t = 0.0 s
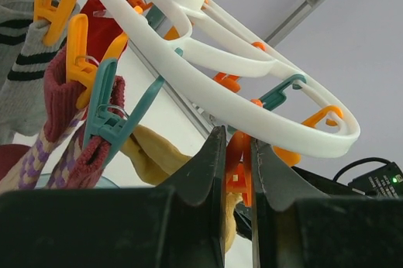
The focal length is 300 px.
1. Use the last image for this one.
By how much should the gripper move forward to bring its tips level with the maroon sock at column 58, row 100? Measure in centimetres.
~2.6 cm.
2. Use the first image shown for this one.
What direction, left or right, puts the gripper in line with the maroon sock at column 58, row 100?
Left.
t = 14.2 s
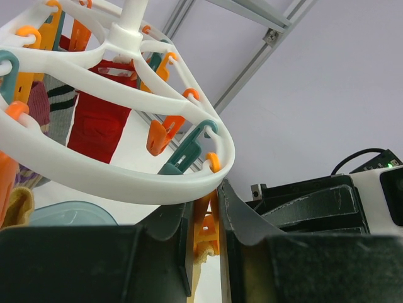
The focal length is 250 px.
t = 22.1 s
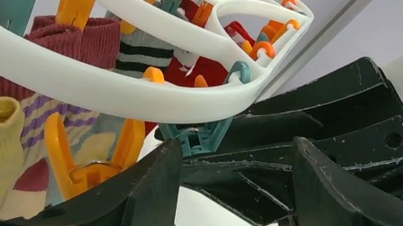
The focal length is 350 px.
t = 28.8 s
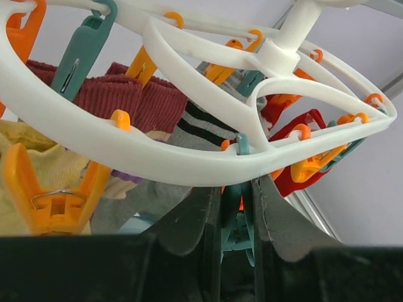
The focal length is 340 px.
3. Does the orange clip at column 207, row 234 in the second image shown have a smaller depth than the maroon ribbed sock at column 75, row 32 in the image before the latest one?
Yes.
